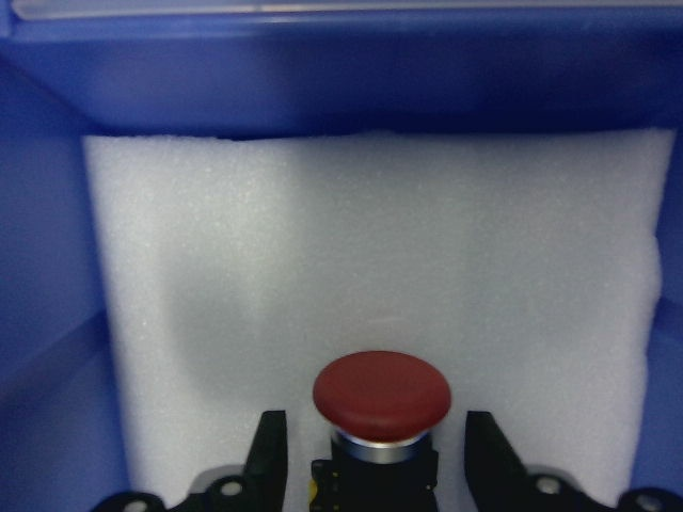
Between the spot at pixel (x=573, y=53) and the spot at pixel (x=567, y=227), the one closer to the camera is the spot at pixel (x=573, y=53).
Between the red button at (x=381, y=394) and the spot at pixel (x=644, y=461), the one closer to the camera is the red button at (x=381, y=394).
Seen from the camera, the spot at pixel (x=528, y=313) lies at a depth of 156 mm.
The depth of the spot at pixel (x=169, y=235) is 147 mm.
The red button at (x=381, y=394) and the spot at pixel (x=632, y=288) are 88 mm apart.
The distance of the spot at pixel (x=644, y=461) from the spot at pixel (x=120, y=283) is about 179 mm.
